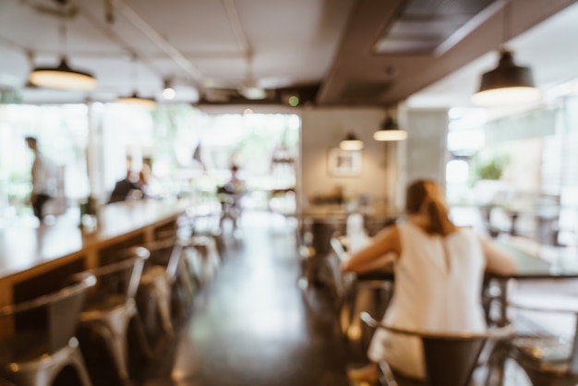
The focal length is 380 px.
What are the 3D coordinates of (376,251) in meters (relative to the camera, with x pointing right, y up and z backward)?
(0.44, -0.30, -1.93)

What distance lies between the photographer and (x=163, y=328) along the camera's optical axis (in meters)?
3.38

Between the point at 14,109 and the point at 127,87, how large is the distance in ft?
9.77

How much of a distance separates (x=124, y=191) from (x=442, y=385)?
6.48m

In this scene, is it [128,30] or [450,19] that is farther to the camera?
[128,30]

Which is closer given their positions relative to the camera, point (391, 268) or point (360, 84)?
point (391, 268)

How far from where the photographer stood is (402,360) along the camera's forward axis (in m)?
1.69

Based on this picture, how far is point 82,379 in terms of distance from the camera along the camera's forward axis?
2037 millimetres

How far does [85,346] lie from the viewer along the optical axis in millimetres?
3025

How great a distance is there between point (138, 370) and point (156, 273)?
0.73 metres

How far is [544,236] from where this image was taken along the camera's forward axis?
232 inches

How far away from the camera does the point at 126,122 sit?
9.95 meters

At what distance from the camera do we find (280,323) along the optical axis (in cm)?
352

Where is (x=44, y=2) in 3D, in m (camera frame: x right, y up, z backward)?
(-2.29, 1.79, -3.56)

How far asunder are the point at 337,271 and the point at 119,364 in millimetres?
1604

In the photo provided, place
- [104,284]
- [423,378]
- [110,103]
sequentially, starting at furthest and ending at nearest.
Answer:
[110,103] > [104,284] > [423,378]

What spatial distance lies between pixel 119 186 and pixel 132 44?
274 centimetres

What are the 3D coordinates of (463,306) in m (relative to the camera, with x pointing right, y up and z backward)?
(0.76, -0.49, -1.65)

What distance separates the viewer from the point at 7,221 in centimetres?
546

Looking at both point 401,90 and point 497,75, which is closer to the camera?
point 497,75

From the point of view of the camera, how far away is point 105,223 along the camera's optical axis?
3338 mm

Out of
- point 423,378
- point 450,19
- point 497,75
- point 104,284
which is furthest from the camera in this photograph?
point 450,19

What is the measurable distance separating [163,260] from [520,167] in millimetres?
8417
